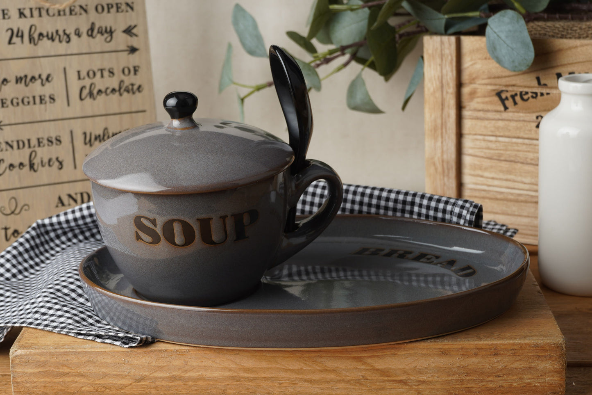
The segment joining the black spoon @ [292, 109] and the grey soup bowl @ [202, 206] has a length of 94 mm.
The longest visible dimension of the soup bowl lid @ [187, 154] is 122 mm.
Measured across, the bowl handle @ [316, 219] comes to 33 mm.
